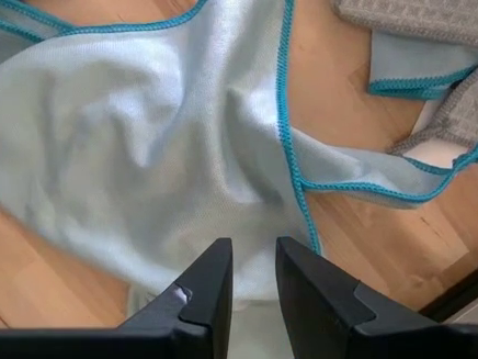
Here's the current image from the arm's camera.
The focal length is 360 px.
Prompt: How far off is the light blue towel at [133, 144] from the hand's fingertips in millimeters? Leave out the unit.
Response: 112

